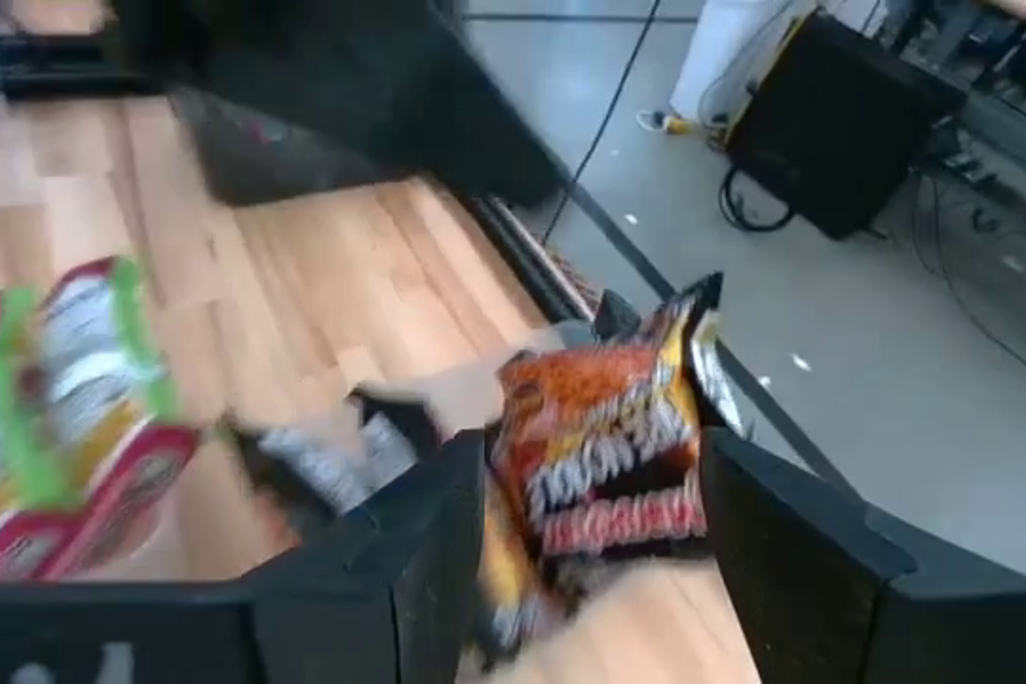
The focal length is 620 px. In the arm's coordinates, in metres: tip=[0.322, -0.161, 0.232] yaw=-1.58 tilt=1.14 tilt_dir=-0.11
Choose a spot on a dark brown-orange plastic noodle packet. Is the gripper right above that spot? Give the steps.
Dark brown-orange plastic noodle packet: pixel (610, 405)
Spot straight below the gripper: below the picture
Error right in the picture ≈ 0.039 m
Error up in the picture ≈ 0.093 m
Picture right, in the arm's axes = (cos(yaw), sin(yaw)) = (cos(-1.58), sin(-1.58)) = (-0.009, -1.000)
Picture up, in the arm's axes = (-sin(yaw), cos(yaw)) = (1.000, -0.009)
Move = error right · picture right + error up · picture up = 0.039 · (-0.009, -1.000) + 0.093 · (1.000, -0.009) = (0.093, -0.040) m
Target = tip + move = (0.322, -0.161) + (0.093, -0.040) = (0.415, -0.201) m
Length of the move = √(0.093² + (-0.040)²) = 0.101 m
Lined up (within 0.02 m)? 0.101 ≥ 0.02, so no
